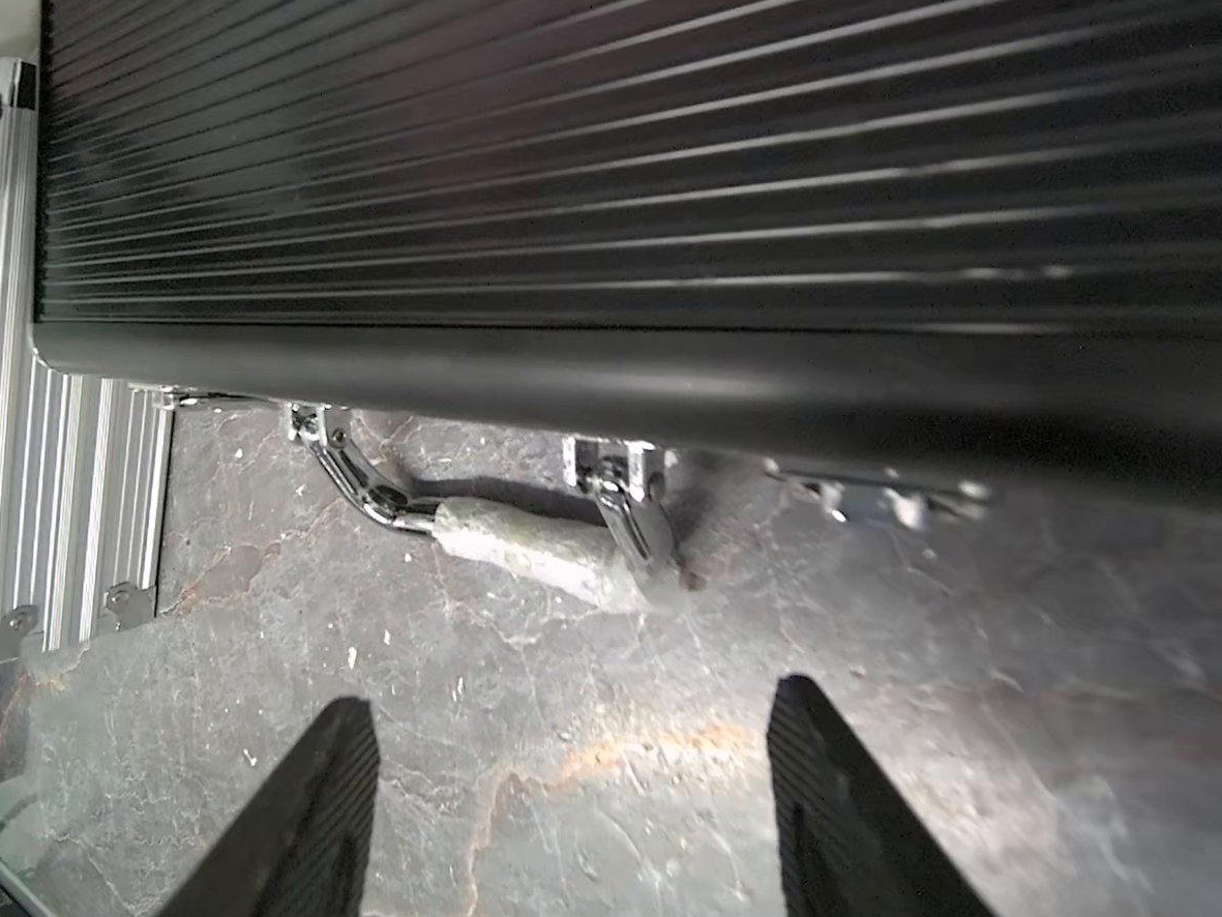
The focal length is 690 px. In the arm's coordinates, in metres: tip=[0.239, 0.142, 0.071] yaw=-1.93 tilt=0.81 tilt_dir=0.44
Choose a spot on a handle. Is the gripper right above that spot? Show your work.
Handle: at (527, 542)
Where the gripper would land: (746, 635)
Error right in the image ≈ -0.051 m
Error up in the image ≈ 0.013 m
Image right, in the arm's axes = (cos(yaw), sin(yaw)) = (cos(-1.93), sin(-1.93)) = (-0.352, -0.936)
Image up, in the arm's axes = (-sin(yaw), cos(yaw)) = (0.936, -0.352)
Move = error right × image right + error up × image up = -0.051 × (-0.352, -0.936) + 0.013 × (0.936, -0.352) = (0.030, 0.043) m
New position = tip + move = (0.239, 0.142) + (0.030, 0.043) = (0.269, 0.185) m
Distance to move = √(0.030² + 0.043²) = 0.052 m
Lined up (within 0.02 m)? 0.052 ≥ 0.02, so no
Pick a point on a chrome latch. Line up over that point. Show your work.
Chrome latch: at (615, 485)
Where the gripper would land: (746, 635)
Error right in the image ≈ -0.029 m
Error up in the image ≈ 0.028 m
Image right, in the arm's axes = (cos(yaw), sin(yaw)) = (cos(-1.93), sin(-1.93)) = (-0.352, -0.936)
Image up, in the arm's axes = (-sin(yaw), cos(yaw)) = (0.936, -0.352)
Move = error right × image right + error up × image up = -0.029 × (-0.352, -0.936) + 0.028 × (0.936, -0.352) = (0.036, 0.017) m
New position = tip + move = (0.239, 0.142) + (0.036, 0.017) = (0.275, 0.159) m
Distance to move = √(0.036² + 0.017²) = 0.040 m
Already lined up (within 0.02 m)? 0.040 ≥ 0.02, so no
